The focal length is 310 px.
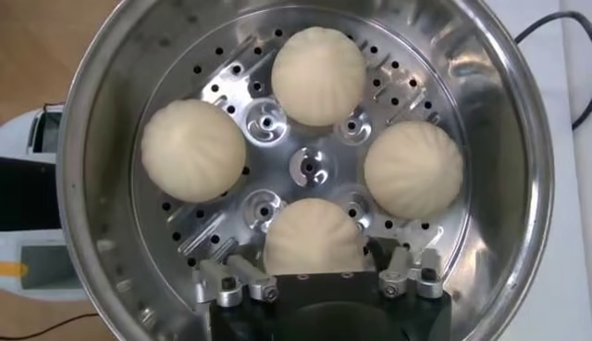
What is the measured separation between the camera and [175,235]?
0.790ft

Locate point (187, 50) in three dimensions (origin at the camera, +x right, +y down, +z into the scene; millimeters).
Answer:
(-92, -104, 250)

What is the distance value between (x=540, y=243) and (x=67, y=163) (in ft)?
0.93

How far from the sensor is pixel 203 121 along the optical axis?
0.21m

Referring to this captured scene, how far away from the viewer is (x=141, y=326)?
17.0 cm

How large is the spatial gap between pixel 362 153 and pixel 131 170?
183 mm

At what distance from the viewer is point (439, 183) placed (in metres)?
0.21

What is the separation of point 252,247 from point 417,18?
8.65 inches

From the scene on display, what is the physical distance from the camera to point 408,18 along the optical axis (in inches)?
9.43

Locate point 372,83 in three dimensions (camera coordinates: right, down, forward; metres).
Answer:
(0.063, -0.079, 0.261)

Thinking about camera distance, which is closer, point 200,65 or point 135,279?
point 135,279

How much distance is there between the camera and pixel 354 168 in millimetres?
251

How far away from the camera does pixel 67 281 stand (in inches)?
32.98

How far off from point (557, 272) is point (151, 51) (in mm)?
545

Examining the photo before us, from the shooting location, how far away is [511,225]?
0.20 metres

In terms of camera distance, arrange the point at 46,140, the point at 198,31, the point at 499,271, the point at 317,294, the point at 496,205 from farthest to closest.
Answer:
the point at 46,140 → the point at 198,31 → the point at 496,205 → the point at 499,271 → the point at 317,294

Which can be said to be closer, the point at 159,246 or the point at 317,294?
the point at 317,294
